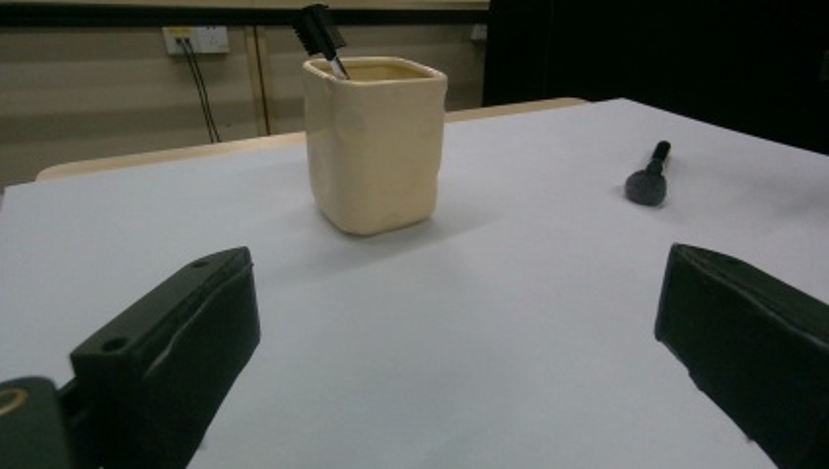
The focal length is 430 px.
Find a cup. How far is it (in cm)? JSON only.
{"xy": [376, 143], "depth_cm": 26.6}
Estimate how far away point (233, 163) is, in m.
0.405
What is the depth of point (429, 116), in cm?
27.8
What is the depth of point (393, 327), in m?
0.233
